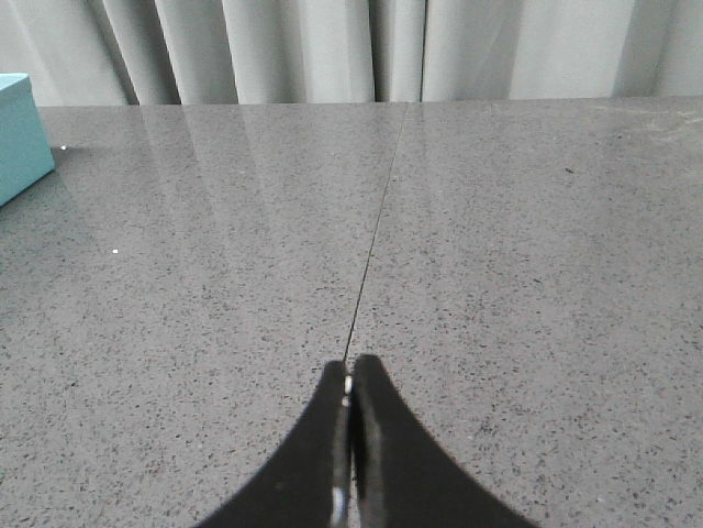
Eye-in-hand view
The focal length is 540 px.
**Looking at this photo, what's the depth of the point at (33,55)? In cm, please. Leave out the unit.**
74.7

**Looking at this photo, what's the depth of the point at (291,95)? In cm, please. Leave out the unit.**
74.4

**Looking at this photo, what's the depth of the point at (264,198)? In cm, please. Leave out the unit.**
50.9

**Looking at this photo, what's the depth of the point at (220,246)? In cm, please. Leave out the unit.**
44.8

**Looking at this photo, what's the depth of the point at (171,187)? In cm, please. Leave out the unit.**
54.2

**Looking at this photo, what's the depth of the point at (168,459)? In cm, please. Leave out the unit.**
28.7

